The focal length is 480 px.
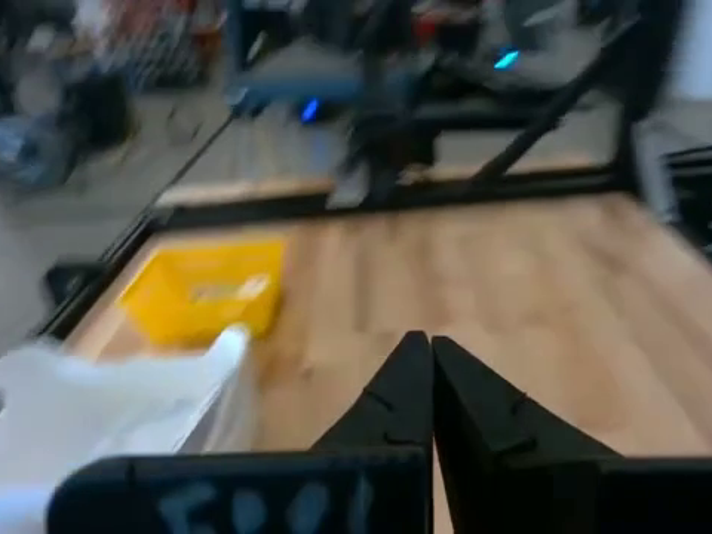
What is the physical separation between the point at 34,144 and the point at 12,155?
0.16 meters

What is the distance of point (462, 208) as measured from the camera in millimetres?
700

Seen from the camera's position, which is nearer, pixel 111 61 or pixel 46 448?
pixel 46 448

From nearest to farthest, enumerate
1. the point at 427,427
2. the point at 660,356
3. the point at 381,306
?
the point at 427,427 → the point at 660,356 → the point at 381,306

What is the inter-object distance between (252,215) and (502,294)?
0.40 metres

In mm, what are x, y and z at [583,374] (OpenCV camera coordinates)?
(196, 93, 398)

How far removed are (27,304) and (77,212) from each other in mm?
1065

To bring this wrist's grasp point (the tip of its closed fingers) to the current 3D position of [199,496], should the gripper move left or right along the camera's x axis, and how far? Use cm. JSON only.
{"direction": "left", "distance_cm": 3.0}

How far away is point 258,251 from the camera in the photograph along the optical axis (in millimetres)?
563

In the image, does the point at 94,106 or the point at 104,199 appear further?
the point at 94,106

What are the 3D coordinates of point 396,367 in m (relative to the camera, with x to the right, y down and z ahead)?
(0.008, 0.018, 0.087)

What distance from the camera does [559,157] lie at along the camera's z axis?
772mm

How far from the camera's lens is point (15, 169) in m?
3.39

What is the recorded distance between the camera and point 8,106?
3517mm

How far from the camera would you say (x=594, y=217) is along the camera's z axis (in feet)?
2.07

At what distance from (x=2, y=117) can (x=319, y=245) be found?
3739 mm

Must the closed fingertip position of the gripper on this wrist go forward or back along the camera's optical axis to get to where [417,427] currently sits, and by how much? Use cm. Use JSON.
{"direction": "back", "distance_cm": 4.4}

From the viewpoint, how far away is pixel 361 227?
0.69 metres

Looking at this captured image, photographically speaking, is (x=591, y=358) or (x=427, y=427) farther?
(x=591, y=358)

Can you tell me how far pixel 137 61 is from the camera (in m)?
3.88

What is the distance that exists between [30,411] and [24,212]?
3.53 m

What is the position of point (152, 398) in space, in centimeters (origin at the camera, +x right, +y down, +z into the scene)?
(-17.5, 11.3, 42.5)

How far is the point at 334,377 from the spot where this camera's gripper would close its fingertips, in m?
0.34

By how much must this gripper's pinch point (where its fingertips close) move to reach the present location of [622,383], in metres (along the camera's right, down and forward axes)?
(0.205, 0.077, 0.275)

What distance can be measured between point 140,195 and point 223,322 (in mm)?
3136

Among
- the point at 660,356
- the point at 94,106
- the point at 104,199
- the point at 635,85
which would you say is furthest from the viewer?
the point at 94,106

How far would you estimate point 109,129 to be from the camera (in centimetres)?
374.5
